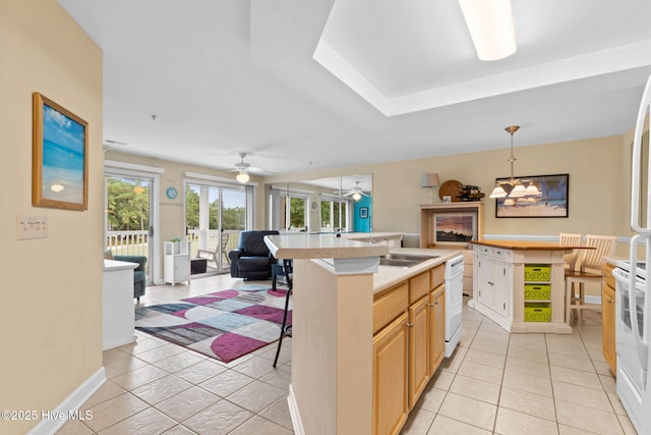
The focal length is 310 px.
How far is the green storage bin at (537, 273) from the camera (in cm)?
340.4
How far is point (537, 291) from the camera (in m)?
3.404
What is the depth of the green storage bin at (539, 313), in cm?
339.8
